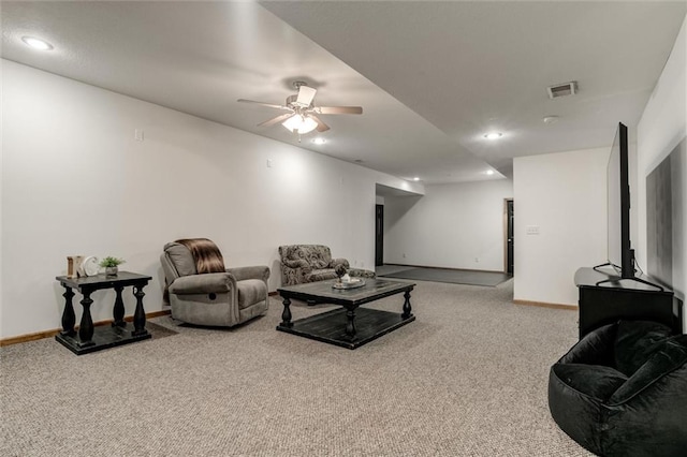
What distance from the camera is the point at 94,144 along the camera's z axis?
378cm

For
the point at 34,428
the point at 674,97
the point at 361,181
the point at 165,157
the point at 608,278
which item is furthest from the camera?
the point at 361,181

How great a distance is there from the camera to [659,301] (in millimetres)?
2225

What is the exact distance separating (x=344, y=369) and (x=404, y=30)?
242 cm

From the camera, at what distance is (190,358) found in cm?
292

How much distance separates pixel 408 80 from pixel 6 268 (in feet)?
13.1

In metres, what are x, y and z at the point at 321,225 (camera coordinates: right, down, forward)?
(-0.43, -0.05, 6.82)

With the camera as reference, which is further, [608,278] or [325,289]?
[325,289]

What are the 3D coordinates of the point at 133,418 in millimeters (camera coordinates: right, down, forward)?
(-1204, 1093, 1985)

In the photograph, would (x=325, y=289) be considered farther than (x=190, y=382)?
Yes

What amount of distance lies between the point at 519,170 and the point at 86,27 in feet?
18.5

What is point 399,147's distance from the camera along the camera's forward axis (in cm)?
611

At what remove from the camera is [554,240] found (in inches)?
209

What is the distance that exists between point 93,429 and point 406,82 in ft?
10.3

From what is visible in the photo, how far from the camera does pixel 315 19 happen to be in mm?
2033

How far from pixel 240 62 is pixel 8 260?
9.30 feet

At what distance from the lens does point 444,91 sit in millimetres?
3068

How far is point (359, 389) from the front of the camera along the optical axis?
2354mm

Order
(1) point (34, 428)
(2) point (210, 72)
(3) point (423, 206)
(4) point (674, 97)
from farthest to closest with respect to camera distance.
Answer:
1. (3) point (423, 206)
2. (2) point (210, 72)
3. (4) point (674, 97)
4. (1) point (34, 428)

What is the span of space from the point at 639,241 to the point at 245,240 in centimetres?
495

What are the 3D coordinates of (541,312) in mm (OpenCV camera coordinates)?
(2771, 1179, 4840)

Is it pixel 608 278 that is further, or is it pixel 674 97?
pixel 608 278

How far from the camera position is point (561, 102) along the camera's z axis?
328 centimetres
